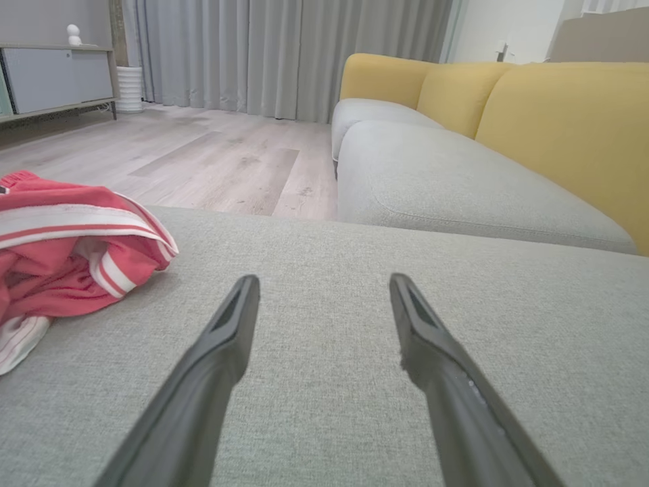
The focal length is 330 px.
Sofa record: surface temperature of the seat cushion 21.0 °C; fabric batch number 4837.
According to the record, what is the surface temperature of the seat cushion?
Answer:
The surface temperature of the seat cushion is 21.0 °C.
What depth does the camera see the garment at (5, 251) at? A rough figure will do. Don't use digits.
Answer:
one hundred ninety-five millimetres
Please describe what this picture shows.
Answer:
The picture shows two dark gripper fingers above a grey fabric surface with a crumpled red and white garment on the left, with a yellow and grey sofa, a cabinet and grey curtains beyond.
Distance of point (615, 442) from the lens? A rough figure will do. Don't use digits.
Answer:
one hundred eighty millimetres
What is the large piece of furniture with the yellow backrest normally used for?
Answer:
It is normally used for sitting or reclining.
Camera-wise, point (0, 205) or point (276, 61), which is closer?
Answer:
point (0, 205)
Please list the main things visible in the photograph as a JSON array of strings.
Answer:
["sofa", "crumpled red and white garment", "curtains", "wooden floor", "cabinet", "white ribbed pot", "gripper fingers"]
